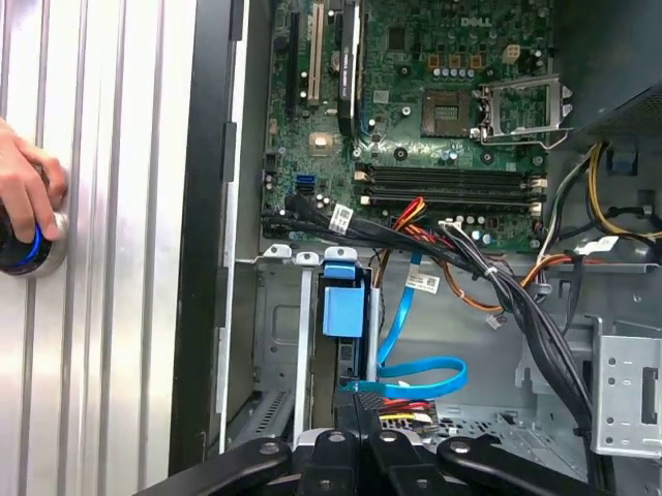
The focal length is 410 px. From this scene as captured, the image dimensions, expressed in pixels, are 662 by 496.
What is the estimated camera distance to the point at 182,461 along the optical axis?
206 millimetres

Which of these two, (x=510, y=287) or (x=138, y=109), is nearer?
(x=510, y=287)

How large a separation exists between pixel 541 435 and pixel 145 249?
1.269ft

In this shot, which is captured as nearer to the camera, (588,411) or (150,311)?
(588,411)

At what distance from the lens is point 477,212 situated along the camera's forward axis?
0.351 metres

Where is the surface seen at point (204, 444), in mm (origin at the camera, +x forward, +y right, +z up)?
(206, -63, -97)

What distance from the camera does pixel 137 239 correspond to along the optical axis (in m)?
0.394

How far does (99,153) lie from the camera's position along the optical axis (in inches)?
15.70

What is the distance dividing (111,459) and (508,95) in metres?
0.498

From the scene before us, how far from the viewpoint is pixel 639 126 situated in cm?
30.1

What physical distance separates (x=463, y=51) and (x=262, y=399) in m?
0.357

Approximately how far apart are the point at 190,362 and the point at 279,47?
0.290m

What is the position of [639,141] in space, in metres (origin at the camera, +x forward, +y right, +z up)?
(0.333, 0.255, 0.092)

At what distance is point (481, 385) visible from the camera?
36.7 cm

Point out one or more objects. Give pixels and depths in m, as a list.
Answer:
- round blue-ringed knob (26,249): 0.365 m

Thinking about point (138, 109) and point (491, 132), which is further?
point (138, 109)

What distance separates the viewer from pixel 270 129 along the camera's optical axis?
36.7 cm

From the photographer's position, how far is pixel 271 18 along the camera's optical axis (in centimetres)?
37.3
